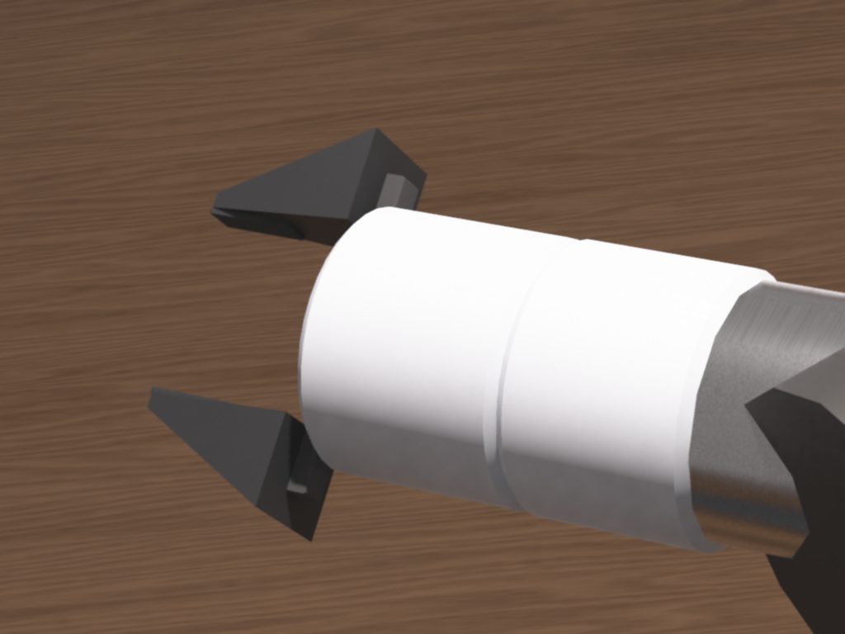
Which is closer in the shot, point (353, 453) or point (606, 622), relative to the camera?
point (353, 453)

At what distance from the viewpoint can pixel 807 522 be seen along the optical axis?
81.0cm

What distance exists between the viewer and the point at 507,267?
2.796ft

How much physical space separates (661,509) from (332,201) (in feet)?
0.449

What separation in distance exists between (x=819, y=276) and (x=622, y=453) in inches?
65.13

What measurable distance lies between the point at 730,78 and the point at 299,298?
0.410 meters

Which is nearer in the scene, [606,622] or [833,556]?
[833,556]

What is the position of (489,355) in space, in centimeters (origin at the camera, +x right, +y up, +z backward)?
(1.7, -1.0, -84.1)

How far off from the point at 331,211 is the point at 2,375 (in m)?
1.603

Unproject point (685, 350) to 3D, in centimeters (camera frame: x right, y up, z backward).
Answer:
(6.6, -0.8, -81.9)

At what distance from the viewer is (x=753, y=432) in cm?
81.0

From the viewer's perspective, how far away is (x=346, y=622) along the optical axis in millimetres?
2254

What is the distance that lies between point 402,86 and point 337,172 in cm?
178.2

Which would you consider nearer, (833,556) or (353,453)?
(833,556)

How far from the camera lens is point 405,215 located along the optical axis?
885mm

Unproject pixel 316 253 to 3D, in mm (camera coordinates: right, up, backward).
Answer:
(-82, 49, -2537)

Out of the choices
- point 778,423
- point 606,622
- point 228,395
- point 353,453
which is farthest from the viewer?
point 228,395

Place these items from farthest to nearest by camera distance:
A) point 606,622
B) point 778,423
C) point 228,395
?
point 228,395 → point 606,622 → point 778,423

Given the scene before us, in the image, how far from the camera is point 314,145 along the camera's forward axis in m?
2.633

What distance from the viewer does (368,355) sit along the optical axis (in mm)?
857

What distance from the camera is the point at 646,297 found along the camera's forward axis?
832mm

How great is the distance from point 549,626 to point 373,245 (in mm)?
1384

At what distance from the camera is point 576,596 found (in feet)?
7.380
